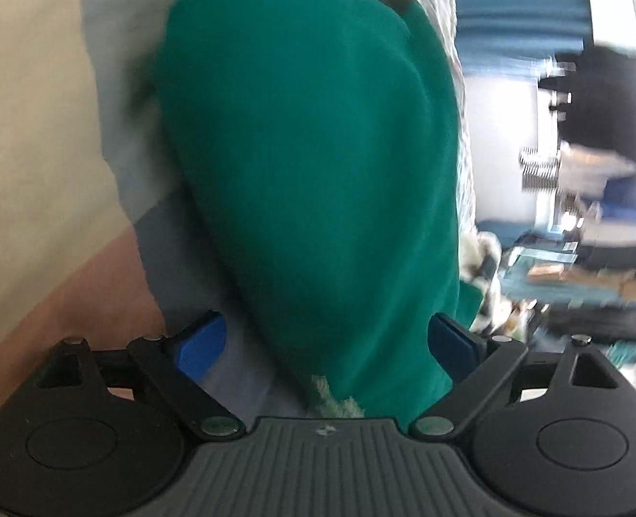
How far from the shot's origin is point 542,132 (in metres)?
1.862

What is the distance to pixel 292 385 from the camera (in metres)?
0.221

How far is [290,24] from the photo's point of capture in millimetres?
106

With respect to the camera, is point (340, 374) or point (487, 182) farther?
point (487, 182)

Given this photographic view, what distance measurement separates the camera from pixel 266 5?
101mm

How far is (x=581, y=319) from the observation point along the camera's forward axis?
1.580 m

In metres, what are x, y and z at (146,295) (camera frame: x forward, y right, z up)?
(0.126, -0.065, -0.015)

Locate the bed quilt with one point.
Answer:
(18,123)

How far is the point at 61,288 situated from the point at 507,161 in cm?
251.8

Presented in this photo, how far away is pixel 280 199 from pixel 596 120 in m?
1.558

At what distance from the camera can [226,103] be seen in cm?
10.7

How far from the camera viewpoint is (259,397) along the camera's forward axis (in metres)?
0.193

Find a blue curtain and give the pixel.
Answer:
(517,31)

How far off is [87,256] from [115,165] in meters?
0.032

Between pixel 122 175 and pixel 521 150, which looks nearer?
pixel 122 175

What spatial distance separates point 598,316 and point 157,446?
2213 mm

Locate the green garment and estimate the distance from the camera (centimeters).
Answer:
(309, 162), 12.5 centimeters

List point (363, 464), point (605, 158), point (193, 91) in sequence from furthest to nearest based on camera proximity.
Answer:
point (605, 158) → point (193, 91) → point (363, 464)

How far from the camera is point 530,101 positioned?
1805 millimetres

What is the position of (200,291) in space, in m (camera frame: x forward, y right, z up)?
(0.151, -0.051, -0.015)
